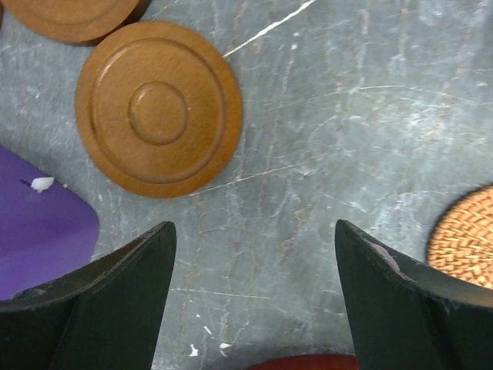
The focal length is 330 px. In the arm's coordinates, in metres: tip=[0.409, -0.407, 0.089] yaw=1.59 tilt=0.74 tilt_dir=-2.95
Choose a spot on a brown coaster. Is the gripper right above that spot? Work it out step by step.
Brown coaster: at (158, 98)
Where the gripper would land: (272, 196)
Error right in the image ≈ -0.072 m
Error up in the image ≈ 0.064 m
Image right, in the arm's axes = (cos(yaw), sin(yaw)) = (cos(1.59), sin(1.59)) = (-0.019, 1.000)
Image up, in the arm's axes = (-sin(yaw), cos(yaw)) = (-1.000, -0.019)
Move = error right × image right + error up × image up = -0.072 × (-0.019, 1.000) + 0.064 × (-1.000, -0.019) = (-0.063, -0.073) m
Target = tip + move = (0.409, -0.407) + (-0.063, -0.073) = (0.346, -0.480) m
Length of the move = √((-0.063)² + (-0.073)²) = 0.096 m
Lined up (within 0.02 m)? 0.096 ≥ 0.02, so no
